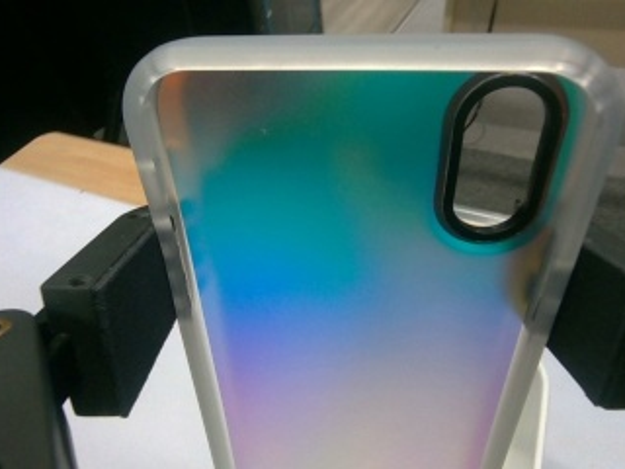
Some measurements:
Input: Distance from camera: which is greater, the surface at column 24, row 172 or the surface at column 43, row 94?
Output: The surface at column 43, row 94.
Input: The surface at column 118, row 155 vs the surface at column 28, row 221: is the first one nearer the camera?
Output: No.
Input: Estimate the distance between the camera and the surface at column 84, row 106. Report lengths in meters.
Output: 1.480 meters.
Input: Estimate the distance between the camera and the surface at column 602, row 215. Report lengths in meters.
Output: 1.276 meters.
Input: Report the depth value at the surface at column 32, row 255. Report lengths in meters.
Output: 0.432 meters.
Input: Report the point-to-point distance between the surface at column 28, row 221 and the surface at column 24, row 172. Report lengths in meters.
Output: 0.136 meters.
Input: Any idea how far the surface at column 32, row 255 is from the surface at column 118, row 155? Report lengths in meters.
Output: 0.195 meters.
